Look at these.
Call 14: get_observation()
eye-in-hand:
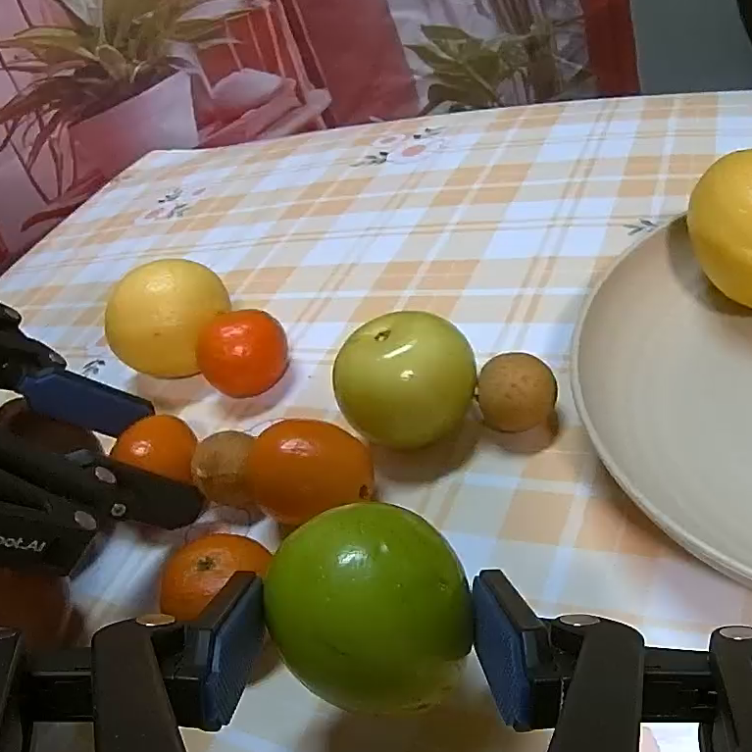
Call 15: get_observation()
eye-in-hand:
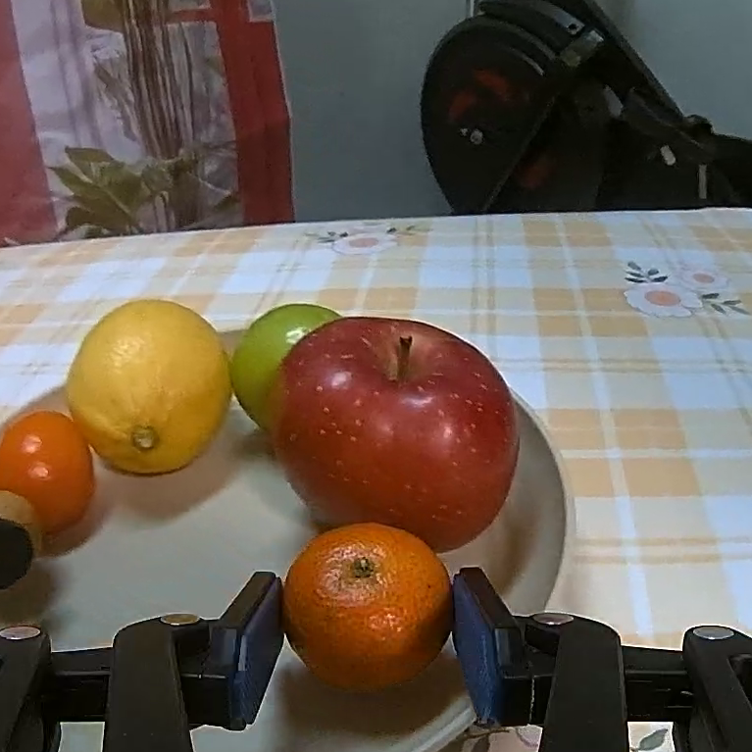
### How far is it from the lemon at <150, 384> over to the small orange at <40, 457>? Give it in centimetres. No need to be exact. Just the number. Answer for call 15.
4

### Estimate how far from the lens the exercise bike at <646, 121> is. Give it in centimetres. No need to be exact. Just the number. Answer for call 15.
83

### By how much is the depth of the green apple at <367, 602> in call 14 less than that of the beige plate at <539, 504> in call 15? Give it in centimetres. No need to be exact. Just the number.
7

